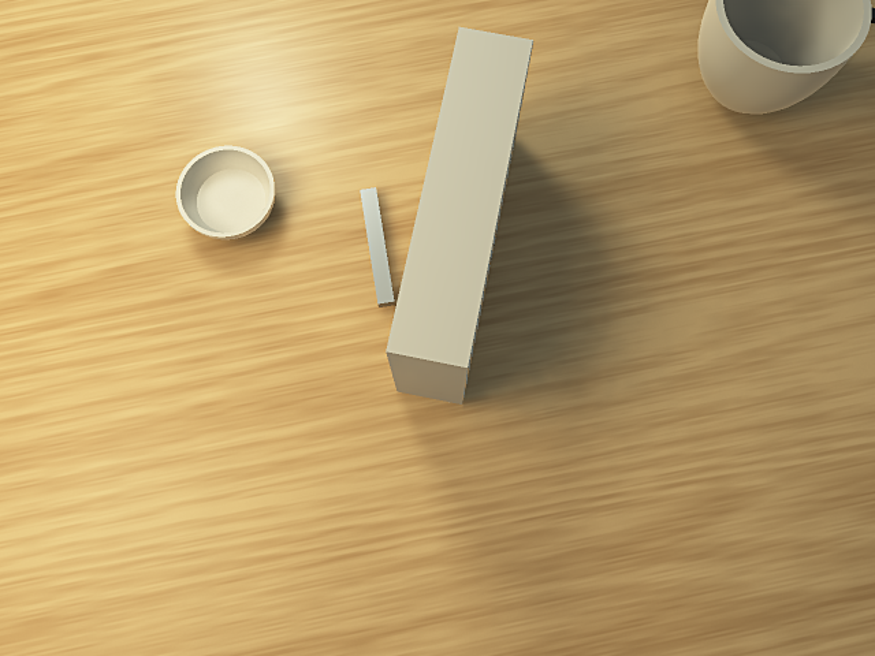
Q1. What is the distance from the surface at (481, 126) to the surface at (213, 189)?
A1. Roughly 212 mm.

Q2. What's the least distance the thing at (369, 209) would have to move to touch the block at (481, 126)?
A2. Roughly 14 mm.

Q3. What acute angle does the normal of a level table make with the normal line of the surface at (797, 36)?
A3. Roughly 70 deg.

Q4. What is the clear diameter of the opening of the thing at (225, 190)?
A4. Roughly 60 mm.

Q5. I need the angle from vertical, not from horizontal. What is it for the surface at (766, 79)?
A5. Roughly 1 deg.

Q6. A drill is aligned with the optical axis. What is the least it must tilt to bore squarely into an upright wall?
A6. Roughly 76 deg.

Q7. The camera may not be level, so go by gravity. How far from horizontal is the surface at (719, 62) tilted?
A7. Roughly 86 deg.

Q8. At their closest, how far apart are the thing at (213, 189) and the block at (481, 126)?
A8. Roughly 107 mm.

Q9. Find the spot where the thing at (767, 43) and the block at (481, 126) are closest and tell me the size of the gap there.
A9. Roughly 125 mm.

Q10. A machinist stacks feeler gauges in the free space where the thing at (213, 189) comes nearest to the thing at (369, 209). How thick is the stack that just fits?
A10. Roughly 57 mm.

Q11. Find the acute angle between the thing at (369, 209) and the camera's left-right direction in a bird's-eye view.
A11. Roughly 80 deg.

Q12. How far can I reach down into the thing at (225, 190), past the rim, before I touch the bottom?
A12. Roughly 16 mm.

